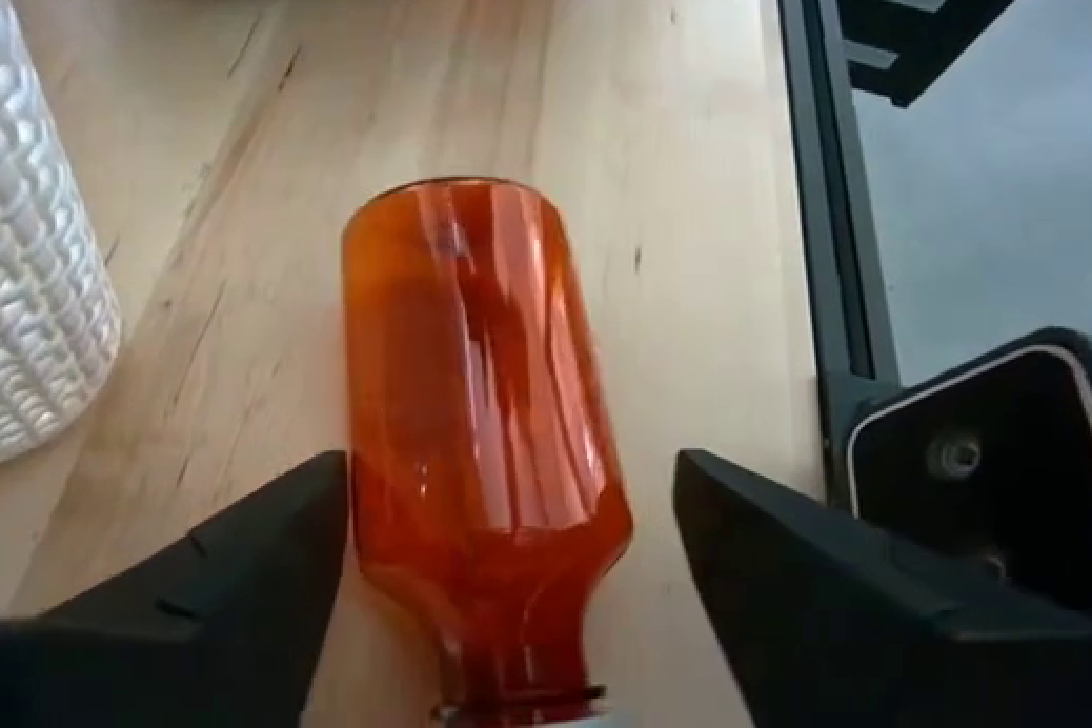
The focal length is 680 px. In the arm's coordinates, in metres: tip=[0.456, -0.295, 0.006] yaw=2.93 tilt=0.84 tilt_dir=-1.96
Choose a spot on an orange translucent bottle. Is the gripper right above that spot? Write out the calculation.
Orange translucent bottle: pixel (480, 426)
Spot straight below the gripper: (516, 474)
Gap right in the image ~ -0.010 m
Gap up in the image ~ 0.002 m
Image right, in the arm's axes = (cos(yaw), sin(yaw)) = (cos(2.93), sin(2.93)) = (-0.978, 0.210)
Image up, in the arm's axes = (-sin(yaw), cos(yaw)) = (-0.210, -0.978)
Move = gap right * image right + gap up * image up = -0.010 * (-0.978, 0.210) + 0.002 * (-0.210, -0.978) = (0.009, -0.004) m
Target = tip + move = (0.456, -0.295) + (0.009, -0.004) = (0.465, -0.299) m
Length of the move = sqrt(0.009**2 + (-0.004)**2) = 0.010 m
Lined up (within 0.02 m)? 0.010 < 0.02, so yes
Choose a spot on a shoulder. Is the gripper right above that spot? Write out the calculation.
Shoulder: pixel (375, 495)
Spot straight below the gripper: (516, 474)
Gap right in the image ~ -0.023 m
Gap up in the image ~ -0.006 m
Image right, in the arm's axes = (cos(yaw), sin(yaw)) = (cos(2.93), sin(2.93)) = (-0.978, 0.210)
Image up, in the arm's axes = (-sin(yaw), cos(yaw)) = (-0.210, -0.978)
Move = gap right * image right + gap up * image up = -0.023 * (-0.978, 0.210) + (-0.006) * (-0.210, -0.978) = (0.024, 0.001) m
Target = tip + move = (0.456, -0.295) + (0.024, 0.001) = (0.480, -0.294) m
Length of the move = sqrt(0.024**2 + 0.001**2) = 0.024 m
Lined up (within 0.02 m)? 0.024 >= 0.02, so no
